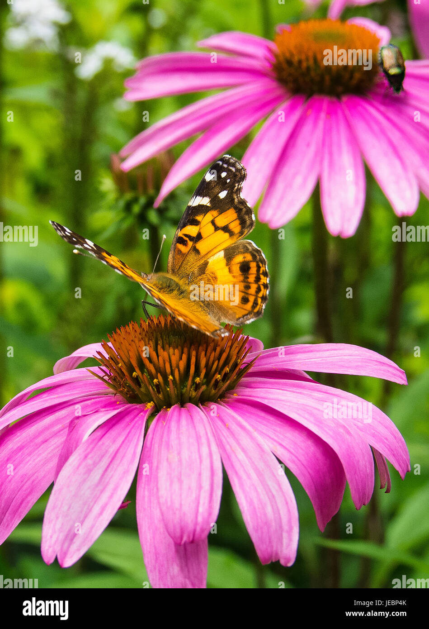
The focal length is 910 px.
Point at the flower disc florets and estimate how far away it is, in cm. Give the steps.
Pixel: (172, 363)
Edges: (98, 361), (252, 364)
Size in pixels = √((252 − 98)² + (364 − 361)²) = 154 px
True size ≈ 3.3 cm
Depth = focal length × true size / size in pixels = 910 × 3.3 / 154 = 19.5 cm
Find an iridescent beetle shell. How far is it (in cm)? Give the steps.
Pixel: (393, 66)
Edges: (388, 45), (398, 93)
Size in pixels = √((398 − 388)² + (93 − 45)²) = 49 px
True size ≈ 1.3 cm
Depth = focal length × true size / size in pixels = 910 × 1.3 / 49 = 24.1 cm
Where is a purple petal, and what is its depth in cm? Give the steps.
Pixel: (157, 537)
Edges: (148, 430), (182, 587)
Size in pixels = √((182 − 148)² + (587 − 430)²) = 161 px
True size ≈ 3.0 cm
Depth = focal length × true size / size in pixels = 910 × 3.0 / 161 = 17.0 cm
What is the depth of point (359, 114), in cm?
24.6
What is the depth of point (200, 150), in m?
0.25
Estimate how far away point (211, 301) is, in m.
0.21
